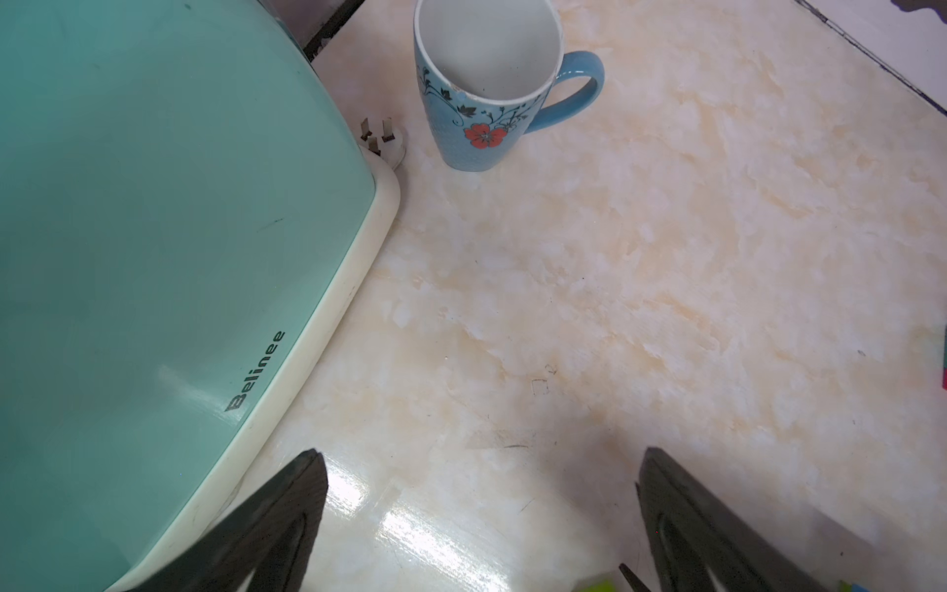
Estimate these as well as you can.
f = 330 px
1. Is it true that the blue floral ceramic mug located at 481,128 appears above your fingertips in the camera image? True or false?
true
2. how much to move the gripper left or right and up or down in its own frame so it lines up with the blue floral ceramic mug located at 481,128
right: 0.003 m / up: 0.077 m
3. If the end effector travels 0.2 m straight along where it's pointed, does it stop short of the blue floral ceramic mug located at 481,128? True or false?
false
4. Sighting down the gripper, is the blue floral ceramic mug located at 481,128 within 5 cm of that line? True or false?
false
